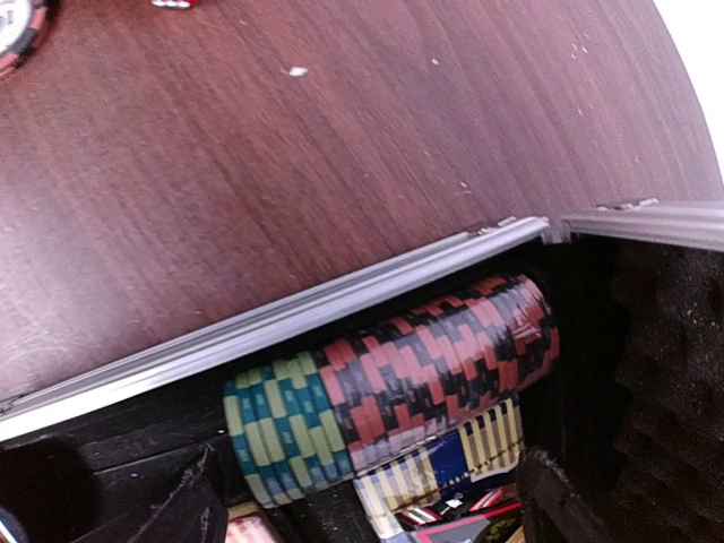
The real-world distance between the spot at pixel (290,130) and the spot at pixel (641,25) is approximately 25.6 centimeters.
When the spot at pixel (180,108) and the spot at pixel (258,470) are compared by distance to the camera, the closer is the spot at pixel (258,470).
In this image, the depth of the spot at pixel (152,17) is roughly 9.6 centimeters.
Between the spot at pixel (648,380) and the spot at pixel (641,25), the one that comes first in depth is the spot at pixel (648,380).
In this image, the depth of the spot at pixel (290,130) is roughly 11.7 centimeters.
The estimated distance from the spot at pixel (152,17) to the spot at pixel (648,380) is 21.0 centimeters.
The photo places the spot at pixel (122,447) at a depth of 10.1 centimeters.
